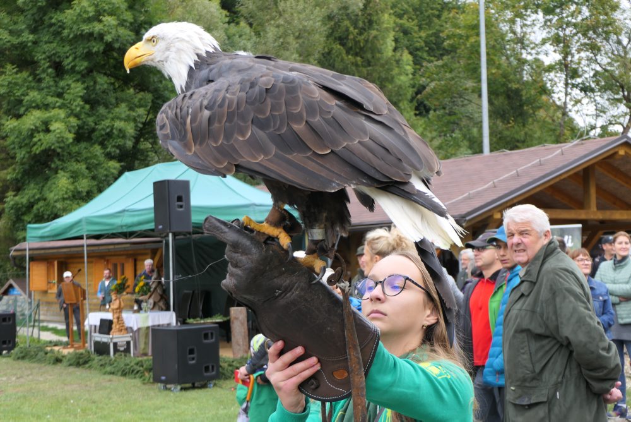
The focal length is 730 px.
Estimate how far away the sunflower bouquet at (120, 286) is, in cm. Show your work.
Opposite edges: (125, 276), (112, 293)
True span ≈ 37.1 cm
Apparent span = √((125 − 112)² + (293 − 276)²) = 21 px
Depth = focal length × true span ÷ apparent span = 730 × 37.1 ÷ 21 = 1289.7 cm
